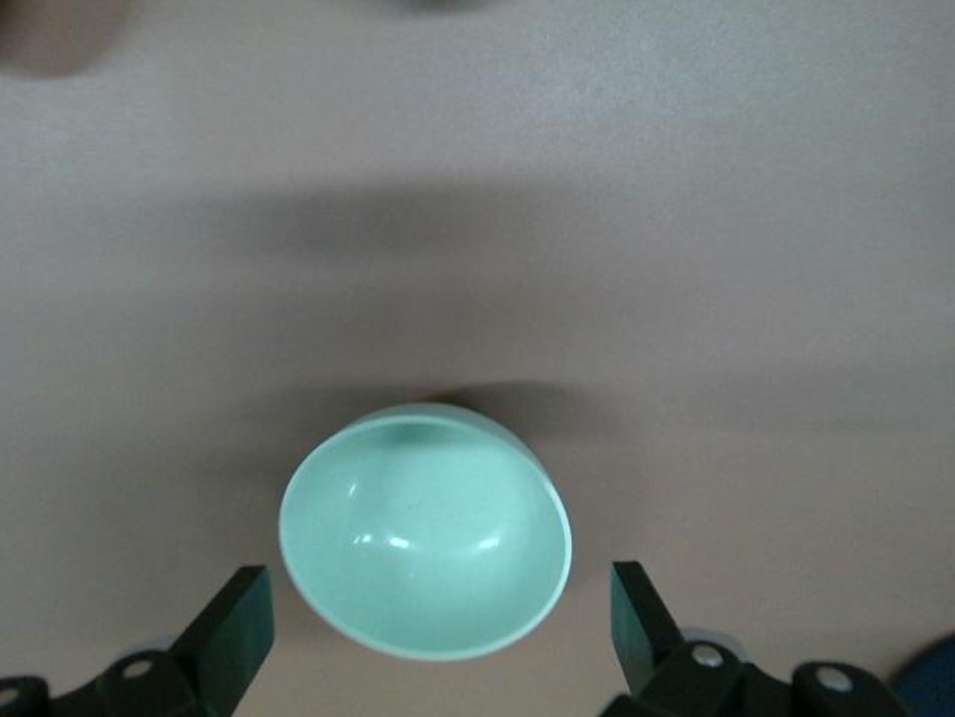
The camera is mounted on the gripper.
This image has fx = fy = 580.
Is the gripper lined up with the green bowl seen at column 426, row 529 to within 1.2in? -> No
What distance along the pointing axis separates the jaws from the green bowl? In inches, please. -> 5.7in
